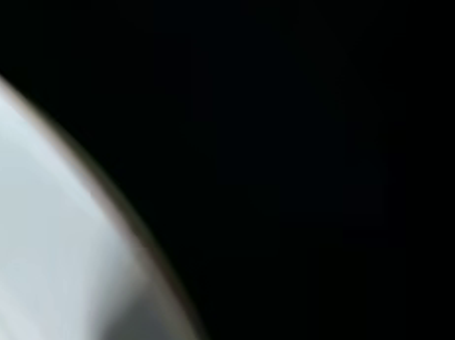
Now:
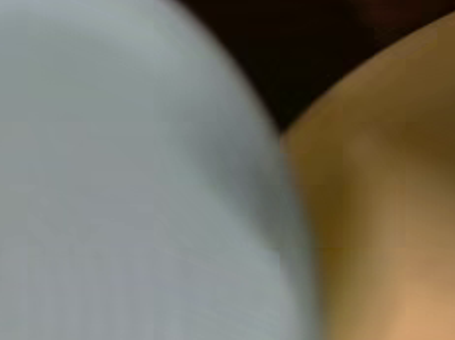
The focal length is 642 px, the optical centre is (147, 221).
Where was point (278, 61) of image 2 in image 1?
out of view
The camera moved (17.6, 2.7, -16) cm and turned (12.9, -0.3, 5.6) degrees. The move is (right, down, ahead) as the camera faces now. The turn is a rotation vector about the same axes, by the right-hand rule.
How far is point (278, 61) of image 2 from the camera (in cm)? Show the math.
Match in image 1: out of view, so can't triangulate
Estimated depth ≈ 16.5 cm
